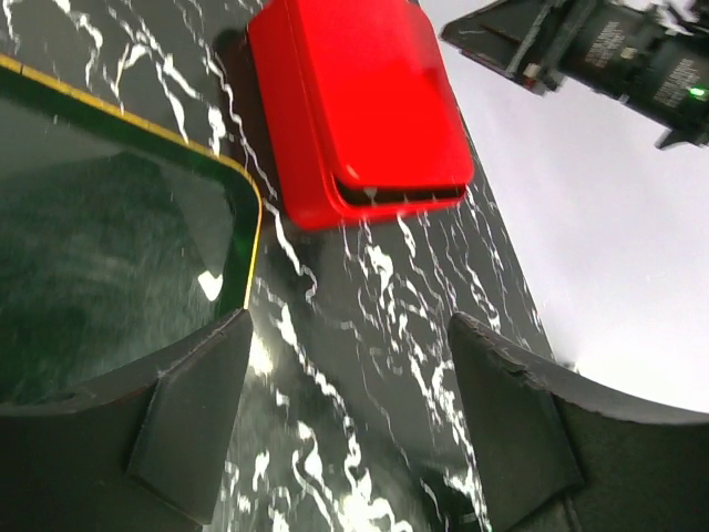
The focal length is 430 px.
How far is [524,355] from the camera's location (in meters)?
0.10

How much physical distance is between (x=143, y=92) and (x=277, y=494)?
294mm

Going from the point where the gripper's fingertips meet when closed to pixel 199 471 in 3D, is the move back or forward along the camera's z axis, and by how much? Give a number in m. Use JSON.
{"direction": "back", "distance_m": 0.048}

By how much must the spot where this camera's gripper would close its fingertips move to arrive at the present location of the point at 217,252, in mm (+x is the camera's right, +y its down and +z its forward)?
(-95, -32, 153)

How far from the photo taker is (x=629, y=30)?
30.8 cm

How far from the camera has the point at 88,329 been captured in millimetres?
241

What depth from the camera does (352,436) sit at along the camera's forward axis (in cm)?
36.7

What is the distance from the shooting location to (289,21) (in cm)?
30.9

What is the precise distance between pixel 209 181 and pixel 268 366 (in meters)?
0.14

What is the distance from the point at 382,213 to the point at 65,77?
22.9 cm

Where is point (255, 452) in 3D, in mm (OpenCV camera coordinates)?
(-71, 129, 304)

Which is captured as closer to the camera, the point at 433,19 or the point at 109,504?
the point at 109,504

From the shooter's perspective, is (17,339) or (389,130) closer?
(17,339)

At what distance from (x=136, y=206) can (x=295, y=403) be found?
0.18m

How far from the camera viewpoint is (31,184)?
0.763ft

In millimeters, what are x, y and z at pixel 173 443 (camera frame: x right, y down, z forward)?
(-37, 35, 86)

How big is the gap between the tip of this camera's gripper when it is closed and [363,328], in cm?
24.6

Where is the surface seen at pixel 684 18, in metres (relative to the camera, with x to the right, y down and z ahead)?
(0.229, -0.176, 0.300)

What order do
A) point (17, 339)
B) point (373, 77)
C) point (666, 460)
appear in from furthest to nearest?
point (373, 77) → point (17, 339) → point (666, 460)

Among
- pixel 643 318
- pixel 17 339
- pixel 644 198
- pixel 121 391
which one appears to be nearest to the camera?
pixel 121 391

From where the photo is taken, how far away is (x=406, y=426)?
41.4cm

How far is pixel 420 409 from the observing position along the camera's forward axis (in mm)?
433

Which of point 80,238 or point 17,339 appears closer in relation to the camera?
point 17,339

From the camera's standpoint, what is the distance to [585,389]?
8.3 centimetres

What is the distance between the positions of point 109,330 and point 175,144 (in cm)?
12.1

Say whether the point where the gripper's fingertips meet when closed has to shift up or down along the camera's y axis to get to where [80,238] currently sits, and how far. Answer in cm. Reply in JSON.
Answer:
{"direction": "up", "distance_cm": 3.7}

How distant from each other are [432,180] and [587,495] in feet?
1.07
